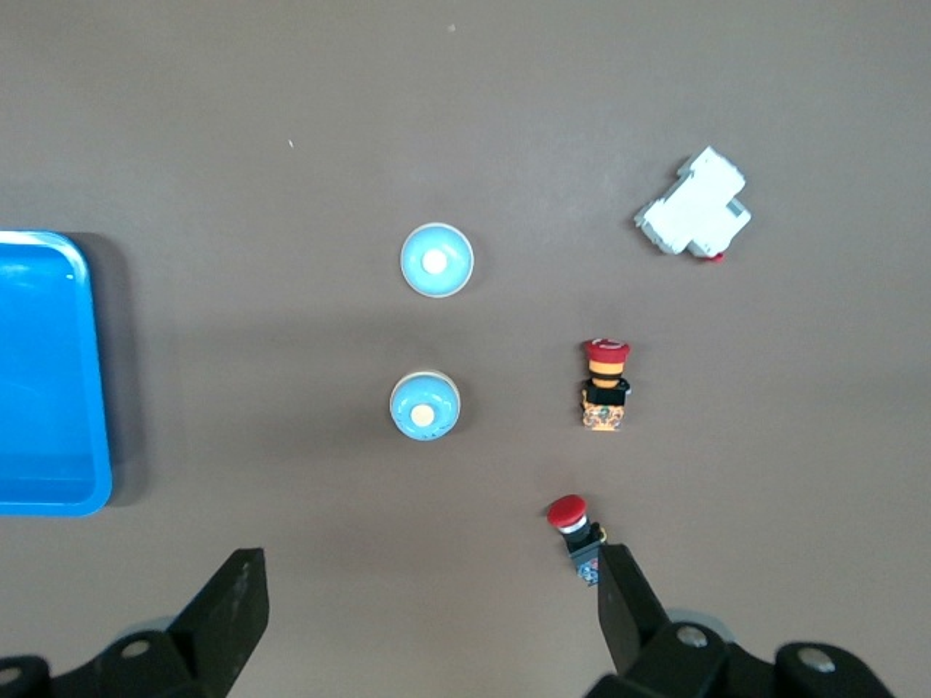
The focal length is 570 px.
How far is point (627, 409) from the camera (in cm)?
52.0
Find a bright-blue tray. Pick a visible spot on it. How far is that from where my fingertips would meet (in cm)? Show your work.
Where the fingertips would meet: at (431, 556), depth ≈ 16.4 cm
Bright-blue tray: at (56, 473), depth ≈ 54.7 cm
Forward = object depth - fingertip depth = 54.7 - 16.4 = 38.3 cm
Right of the fingertips ≈ -39.5 cm
Down from the fingertips ≈ 6.0 cm
Distance = sqrt(forward^2 + right^2 + down^2) = sqrt(38.3^2 + (-39.5)^2 + 6.0^2) = 55.3 cm
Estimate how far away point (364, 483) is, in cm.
54.4
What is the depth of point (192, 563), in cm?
56.5
